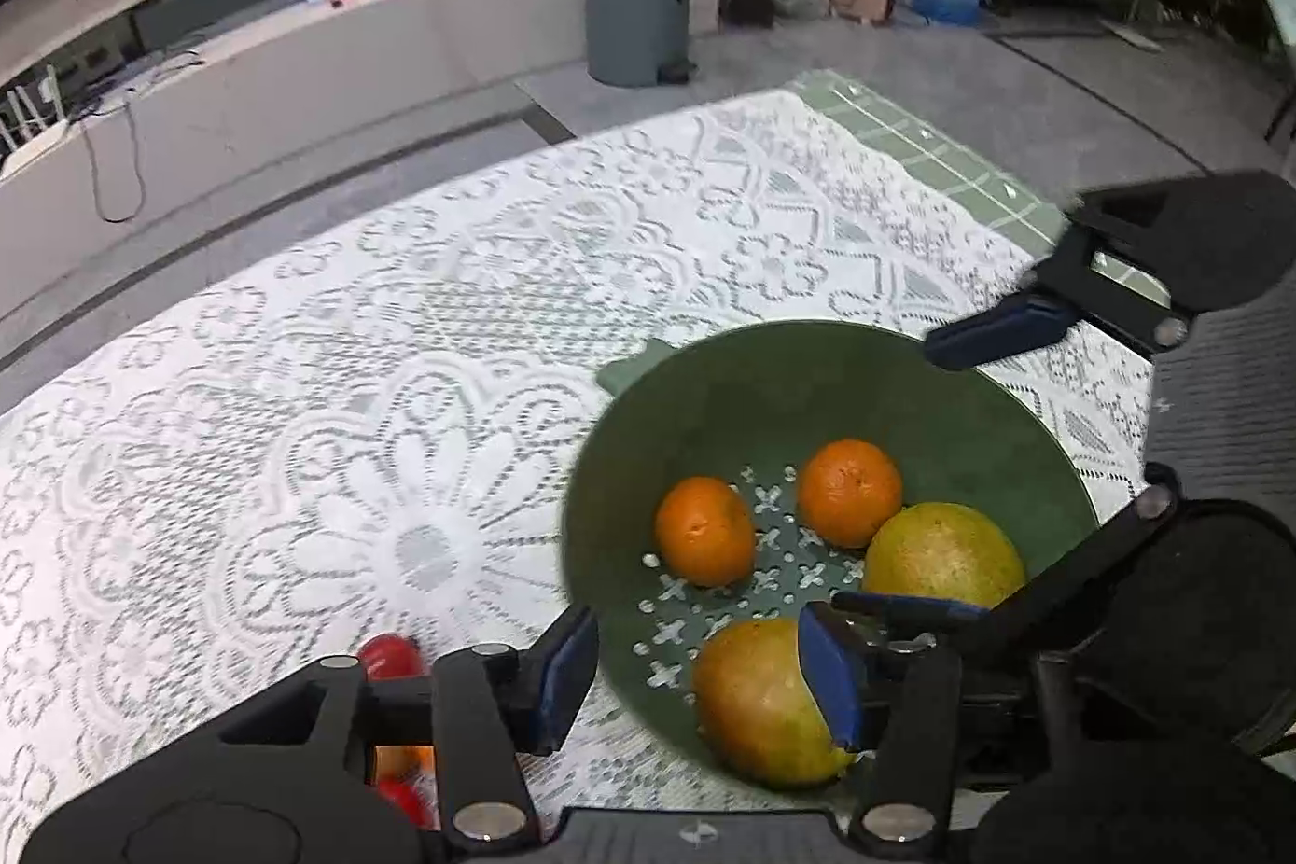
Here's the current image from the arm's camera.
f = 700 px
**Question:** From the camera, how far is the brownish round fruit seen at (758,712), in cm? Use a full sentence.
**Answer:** The z-distance from the camera to the brownish round fruit seen at (758,712) is 21.4 centimetres.

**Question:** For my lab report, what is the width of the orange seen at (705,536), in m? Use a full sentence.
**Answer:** The orange seen at (705,536) has a width of 0.039 metres.

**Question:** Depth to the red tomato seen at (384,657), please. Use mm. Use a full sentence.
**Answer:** From the viewpoint of this photo, the red tomato seen at (384,657) is 249 millimetres away.

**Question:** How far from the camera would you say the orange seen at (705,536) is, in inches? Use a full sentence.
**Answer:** Measured from the camera, the orange seen at (705,536) is 10.7 inches away.

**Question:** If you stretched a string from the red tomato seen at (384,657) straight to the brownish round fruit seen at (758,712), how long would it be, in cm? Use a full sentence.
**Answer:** From the red tomato seen at (384,657) to the brownish round fruit seen at (758,712) it is 14.8 centimetres.

